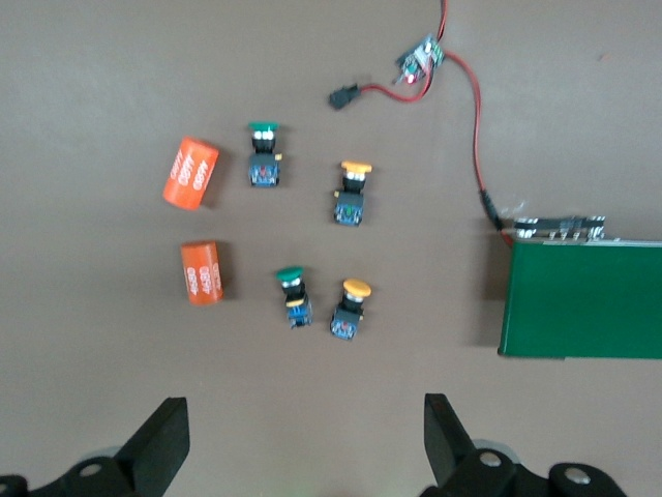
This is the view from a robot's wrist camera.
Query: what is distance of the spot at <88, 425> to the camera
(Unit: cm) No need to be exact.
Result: Roughly 63 centimetres from the viewpoint.
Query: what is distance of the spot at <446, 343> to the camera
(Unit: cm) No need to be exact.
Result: Roughly 58 centimetres from the viewpoint.
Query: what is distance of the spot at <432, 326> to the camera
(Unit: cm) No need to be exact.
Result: Roughly 58 centimetres from the viewpoint.
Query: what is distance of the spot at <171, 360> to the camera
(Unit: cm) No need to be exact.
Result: Roughly 60 centimetres from the viewpoint.
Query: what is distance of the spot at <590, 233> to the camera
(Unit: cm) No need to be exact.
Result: Roughly 50 centimetres from the viewpoint.
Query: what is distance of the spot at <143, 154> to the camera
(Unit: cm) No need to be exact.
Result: Roughly 53 centimetres from the viewpoint.
